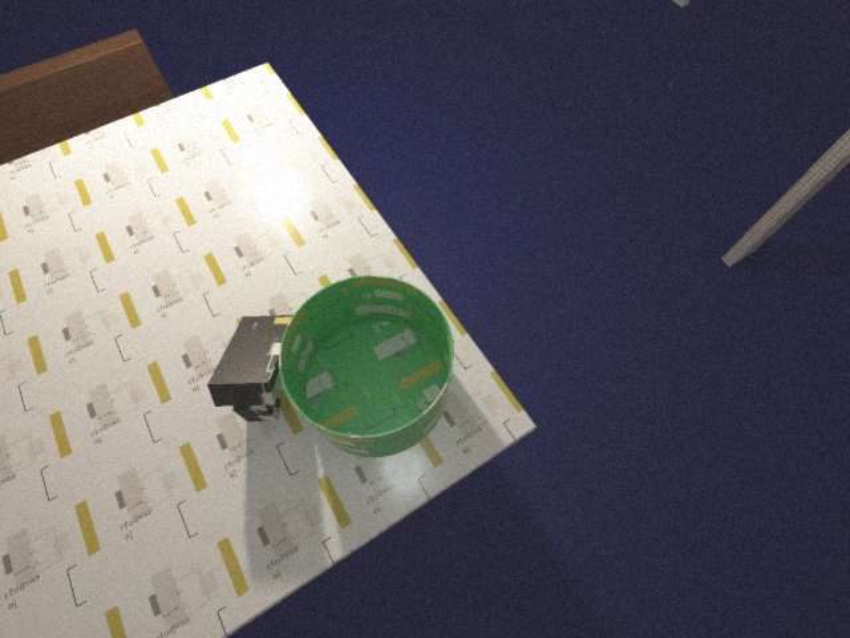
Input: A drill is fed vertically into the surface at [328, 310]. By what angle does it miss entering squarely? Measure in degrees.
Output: 89 degrees
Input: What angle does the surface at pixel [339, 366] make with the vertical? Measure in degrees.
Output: 90 degrees
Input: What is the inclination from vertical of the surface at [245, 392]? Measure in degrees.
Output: 30 degrees
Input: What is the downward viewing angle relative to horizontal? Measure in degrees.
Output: 64 degrees
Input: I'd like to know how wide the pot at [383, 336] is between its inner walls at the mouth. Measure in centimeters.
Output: 23.7 centimetres
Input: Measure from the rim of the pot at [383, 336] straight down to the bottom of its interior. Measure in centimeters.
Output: 14.8 centimetres
